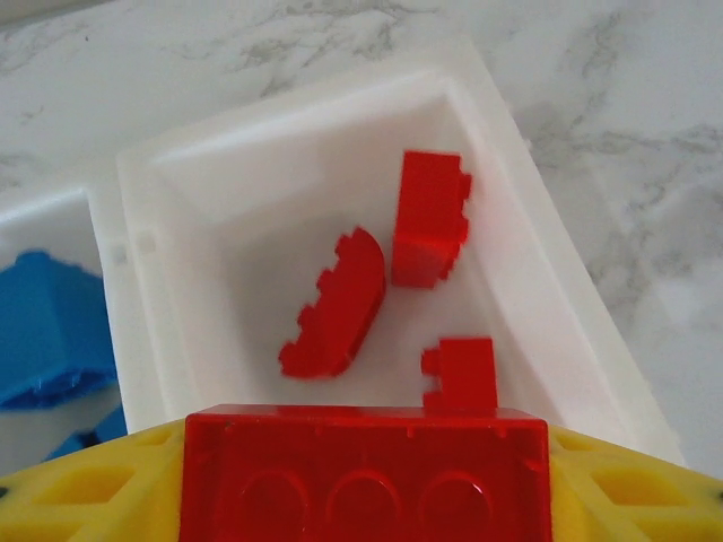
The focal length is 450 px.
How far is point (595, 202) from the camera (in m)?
0.205
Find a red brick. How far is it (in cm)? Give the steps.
Position in the image: (364, 446)
Edge pixels: (183, 474), (548, 474)
Size in pixels = 548 - 183 = 365 px
Physical size ≈ 6.0 cm
Depth = focal length · physical size / size in pixels = 450 · 6.0 / 365 = 7.4 cm
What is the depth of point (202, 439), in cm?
7.5
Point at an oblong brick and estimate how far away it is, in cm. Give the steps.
Position in the image: (428, 221)
Edge pixels: (397, 217), (469, 224)
Size in pixels = √((469 - 397)² + (224 - 217)²) = 72 px
Physical size ≈ 2.4 cm
Depth = focal length · physical size / size in pixels = 450 · 2.4 / 72 = 15.0 cm
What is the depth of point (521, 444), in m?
0.073
